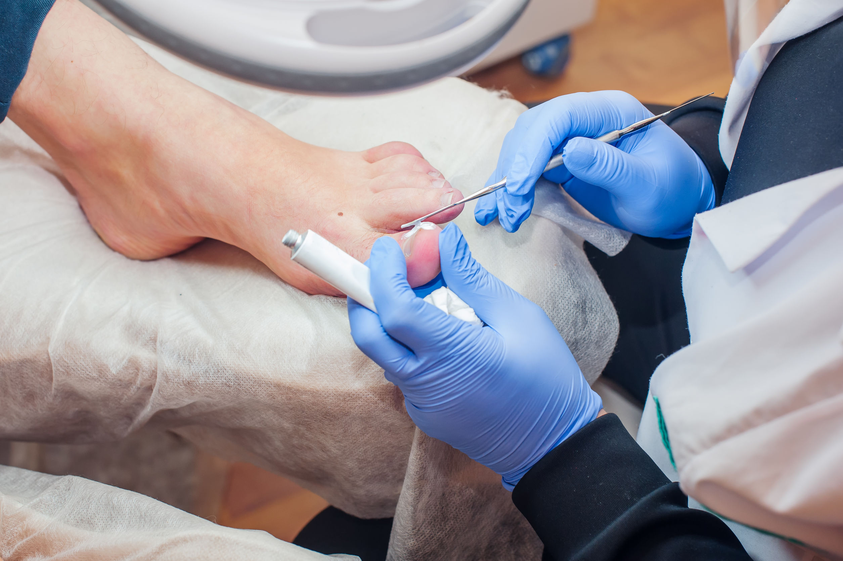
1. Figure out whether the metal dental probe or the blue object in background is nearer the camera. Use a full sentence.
When the blue object in background and the metal dental probe are compared by distance to the camera, the closer is the metal dental probe.
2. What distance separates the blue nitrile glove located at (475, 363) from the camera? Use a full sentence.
The distance from the camera to the blue nitrile glove located at (475, 363) is 0.286m.
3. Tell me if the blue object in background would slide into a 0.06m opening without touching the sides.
yes
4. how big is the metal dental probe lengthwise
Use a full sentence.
In real life, the metal dental probe is about 0.173m long.
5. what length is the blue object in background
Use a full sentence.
The length of the blue object in background is about 0.054m.
